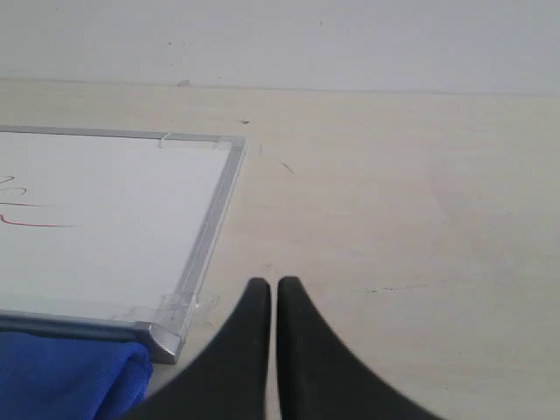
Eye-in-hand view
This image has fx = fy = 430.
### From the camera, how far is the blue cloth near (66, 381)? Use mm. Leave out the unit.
247

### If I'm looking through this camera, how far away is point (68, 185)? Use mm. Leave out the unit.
462

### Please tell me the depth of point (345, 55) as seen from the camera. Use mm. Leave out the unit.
627

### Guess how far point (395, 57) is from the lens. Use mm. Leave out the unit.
620

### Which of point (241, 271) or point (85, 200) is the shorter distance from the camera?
point (241, 271)

